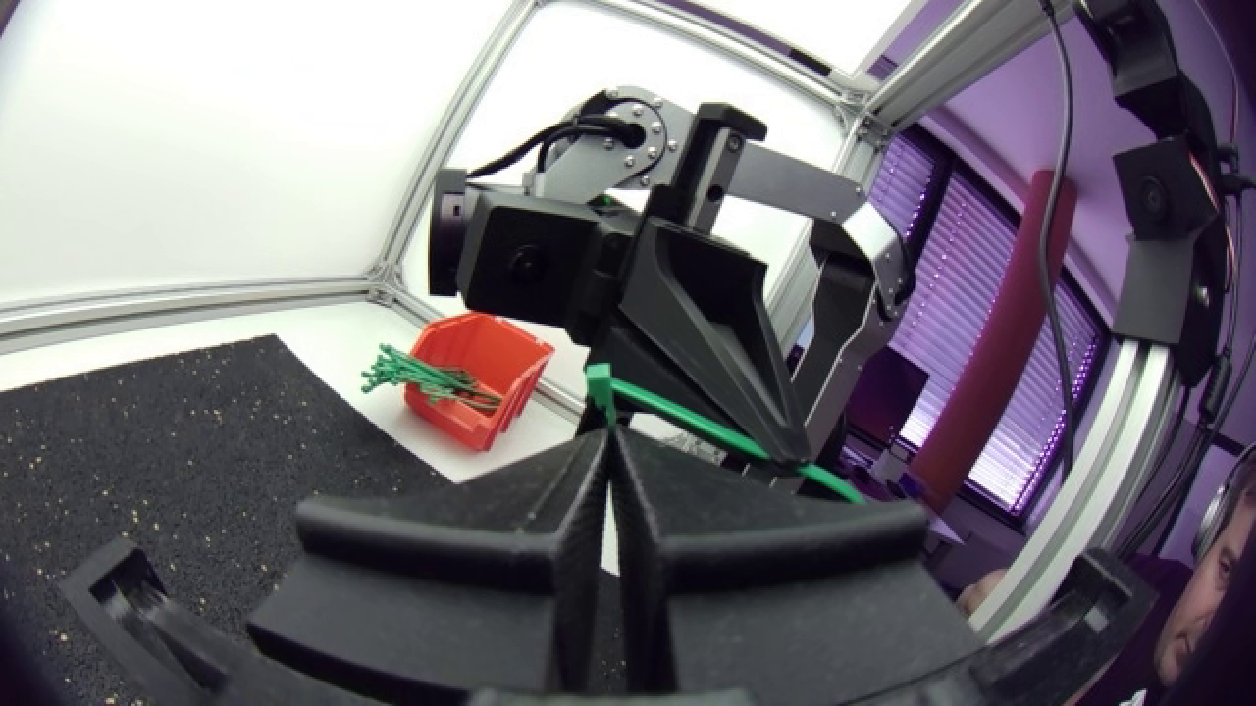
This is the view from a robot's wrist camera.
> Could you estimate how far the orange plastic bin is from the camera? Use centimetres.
72.0 cm
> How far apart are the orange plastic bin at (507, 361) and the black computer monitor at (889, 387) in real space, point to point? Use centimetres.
166.6 cm
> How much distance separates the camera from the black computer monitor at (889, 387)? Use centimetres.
163.3 cm
